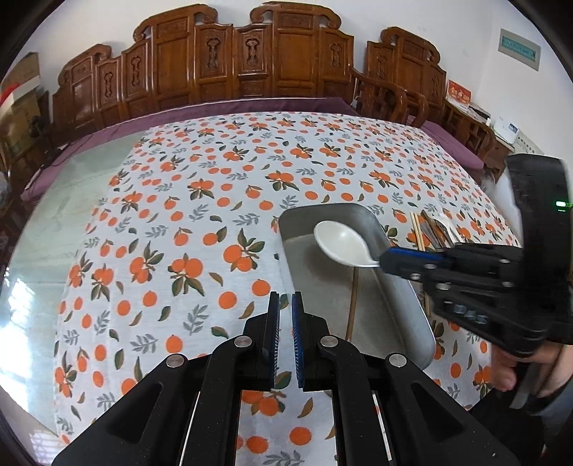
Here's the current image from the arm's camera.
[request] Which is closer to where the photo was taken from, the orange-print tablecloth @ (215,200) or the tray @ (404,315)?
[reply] the tray
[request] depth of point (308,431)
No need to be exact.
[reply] 15 centimetres
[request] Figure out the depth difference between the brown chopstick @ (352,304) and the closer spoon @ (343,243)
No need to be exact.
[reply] 3 centimetres
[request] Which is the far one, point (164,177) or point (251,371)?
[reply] point (164,177)
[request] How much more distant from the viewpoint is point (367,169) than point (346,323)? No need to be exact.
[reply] 19 centimetres
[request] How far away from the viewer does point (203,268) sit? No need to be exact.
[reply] 26 centimetres
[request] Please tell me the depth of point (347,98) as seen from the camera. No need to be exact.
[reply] 108 centimetres
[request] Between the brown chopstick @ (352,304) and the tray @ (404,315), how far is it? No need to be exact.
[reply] 6 centimetres
